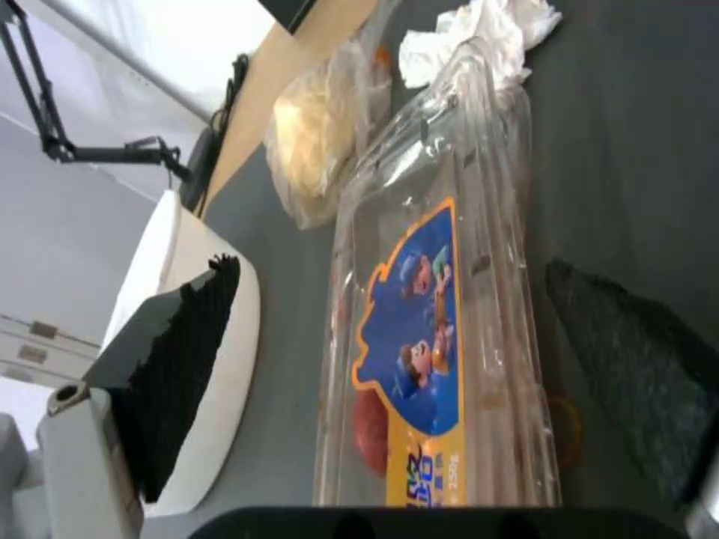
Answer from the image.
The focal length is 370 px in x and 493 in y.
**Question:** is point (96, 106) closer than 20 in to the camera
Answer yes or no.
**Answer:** No

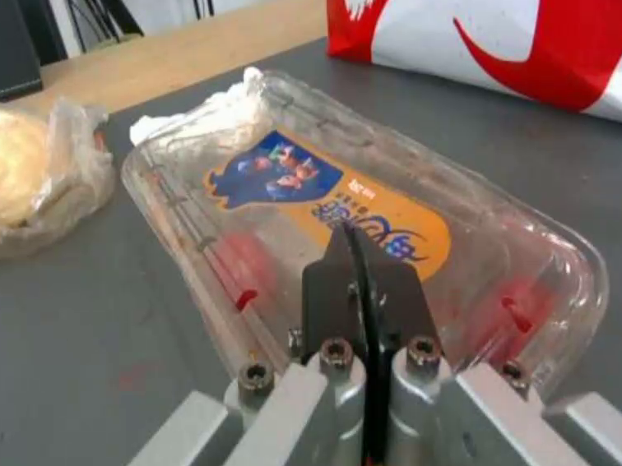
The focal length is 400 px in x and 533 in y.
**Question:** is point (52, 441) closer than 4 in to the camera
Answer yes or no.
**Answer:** No

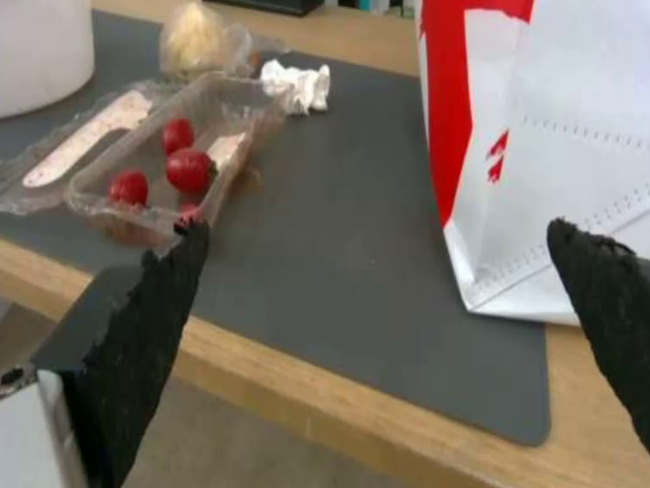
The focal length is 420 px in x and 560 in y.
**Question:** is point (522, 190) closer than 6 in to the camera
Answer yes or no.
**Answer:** No

